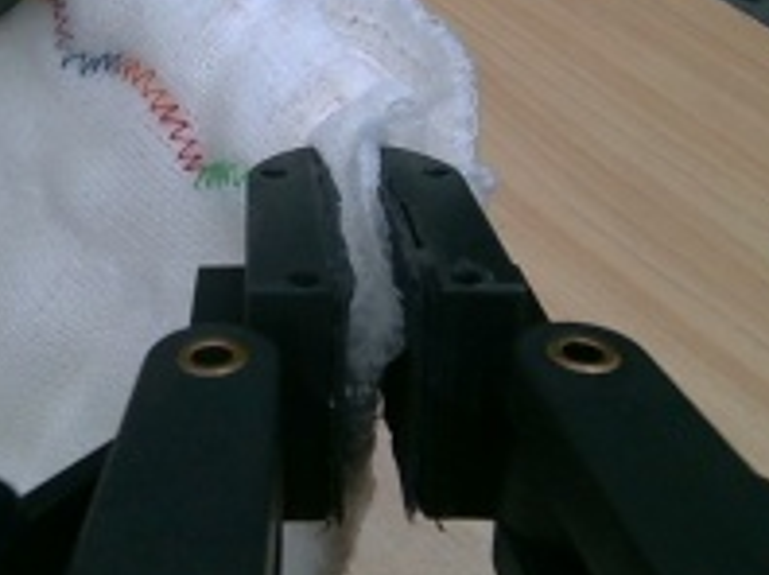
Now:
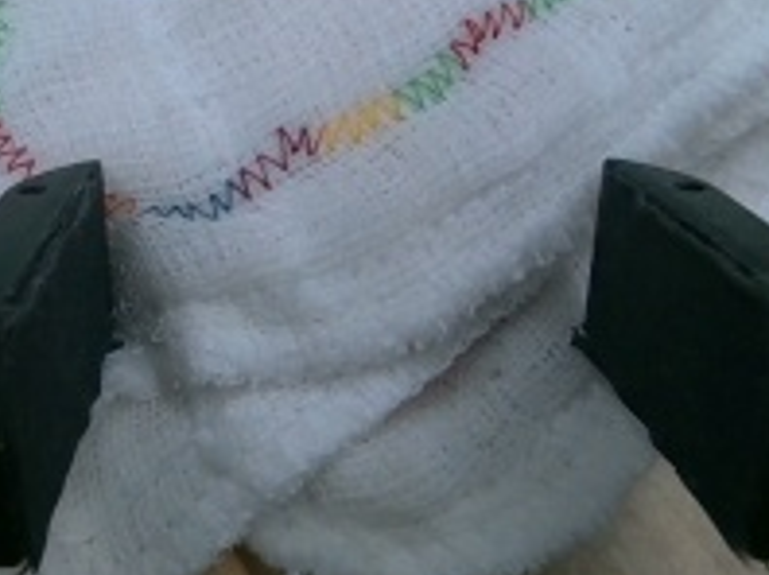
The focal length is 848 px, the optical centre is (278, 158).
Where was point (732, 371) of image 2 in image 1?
on the gripper
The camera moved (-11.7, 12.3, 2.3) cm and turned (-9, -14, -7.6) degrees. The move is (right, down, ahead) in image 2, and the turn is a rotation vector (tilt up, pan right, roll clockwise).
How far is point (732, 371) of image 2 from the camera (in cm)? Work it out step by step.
In image 1: it moves with the camera, so can't triangulate
Depth ~ 6.9 cm
